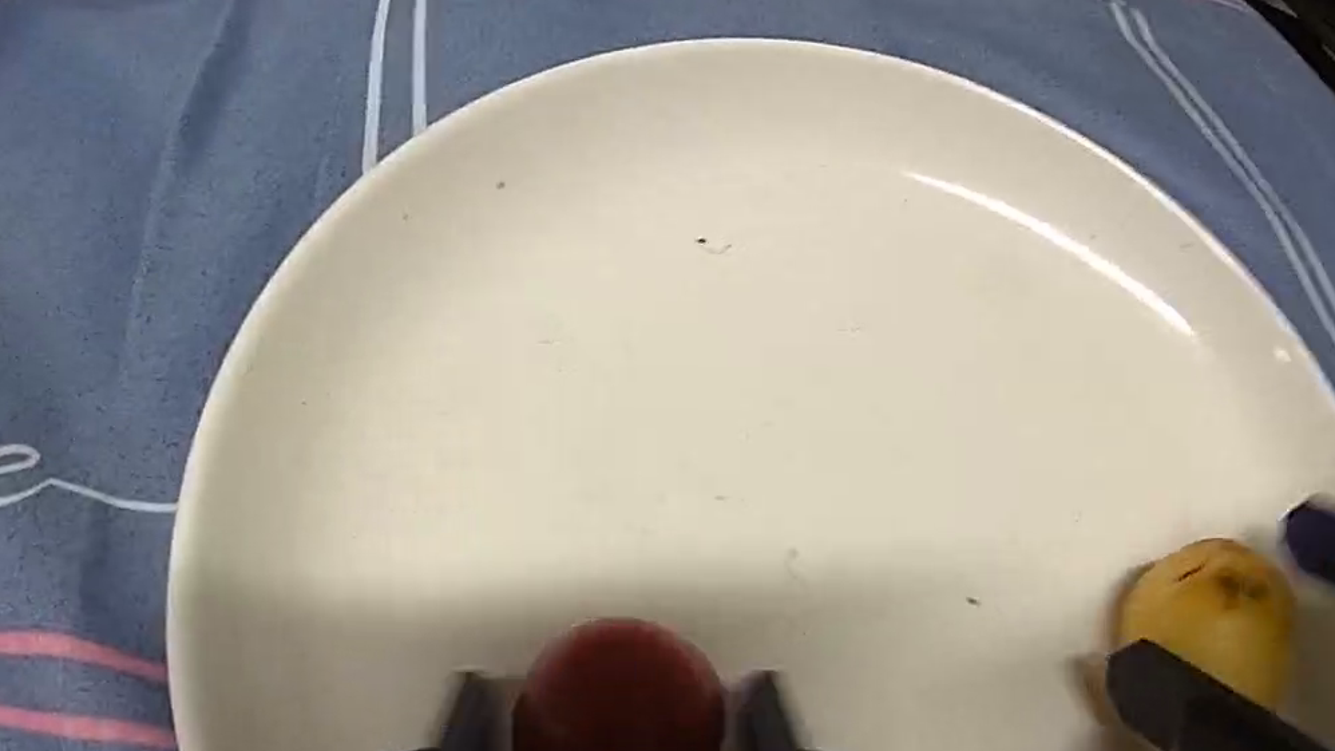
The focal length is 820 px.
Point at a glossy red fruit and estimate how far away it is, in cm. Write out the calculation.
Position in the image: (615, 730)
Endpoints: (512, 726), (724, 726)
Size in the image = 724 - 512 = 212 px
Real size: about 2.9 cm
Distance = focal length * real size / size in the image = 820 * 2.9 / 212 = 11.2 cm
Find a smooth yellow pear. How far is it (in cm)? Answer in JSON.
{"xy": [1217, 603], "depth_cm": 11.7}
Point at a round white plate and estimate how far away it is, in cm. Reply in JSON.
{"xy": [816, 360], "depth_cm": 17.1}
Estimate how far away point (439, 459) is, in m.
0.15
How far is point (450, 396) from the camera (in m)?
0.15
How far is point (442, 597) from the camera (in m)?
0.14
